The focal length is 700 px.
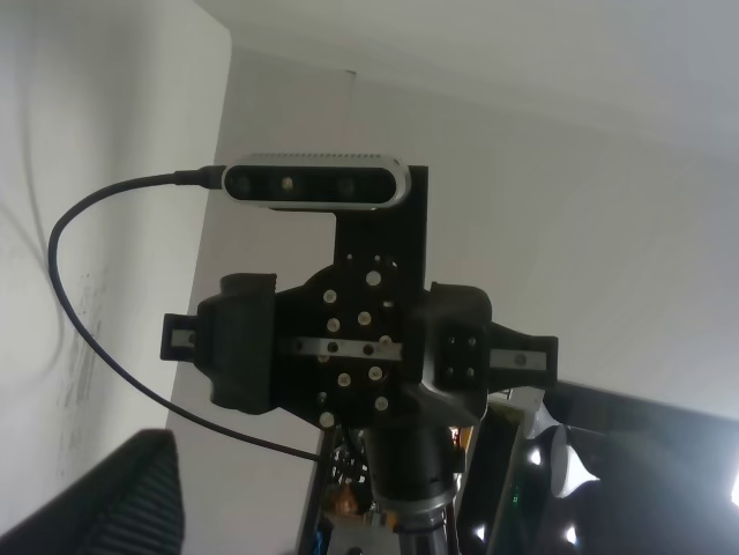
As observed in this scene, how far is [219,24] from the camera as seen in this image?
672mm

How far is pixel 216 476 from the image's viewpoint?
2.912 feet

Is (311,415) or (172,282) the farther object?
(172,282)

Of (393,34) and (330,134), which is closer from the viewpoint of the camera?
(393,34)

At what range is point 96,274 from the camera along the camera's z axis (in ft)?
1.685

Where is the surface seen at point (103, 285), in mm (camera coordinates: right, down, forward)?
(-198, 8, 528)

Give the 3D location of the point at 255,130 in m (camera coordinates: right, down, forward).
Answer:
(-0.131, -0.167, 0.815)

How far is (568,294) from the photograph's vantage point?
856 millimetres

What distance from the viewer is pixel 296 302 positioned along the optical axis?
0.297 meters

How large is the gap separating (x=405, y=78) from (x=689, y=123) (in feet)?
0.956

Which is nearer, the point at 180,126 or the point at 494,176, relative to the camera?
the point at 180,126

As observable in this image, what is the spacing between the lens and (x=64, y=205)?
451mm

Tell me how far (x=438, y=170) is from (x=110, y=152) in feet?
1.389

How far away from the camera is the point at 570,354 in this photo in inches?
34.19

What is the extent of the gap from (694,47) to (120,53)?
0.410 m

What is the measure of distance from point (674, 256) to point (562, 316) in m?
0.147

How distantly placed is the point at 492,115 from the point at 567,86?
0.150 meters

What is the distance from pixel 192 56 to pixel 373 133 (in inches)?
10.11

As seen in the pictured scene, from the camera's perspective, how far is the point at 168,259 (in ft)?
2.161

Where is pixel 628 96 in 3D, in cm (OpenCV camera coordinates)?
(24.4, -16.7, 66.5)

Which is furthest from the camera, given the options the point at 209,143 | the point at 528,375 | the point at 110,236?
the point at 209,143

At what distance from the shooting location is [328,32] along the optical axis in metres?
0.654

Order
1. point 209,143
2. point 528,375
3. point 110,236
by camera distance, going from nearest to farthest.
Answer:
point 528,375 < point 110,236 < point 209,143
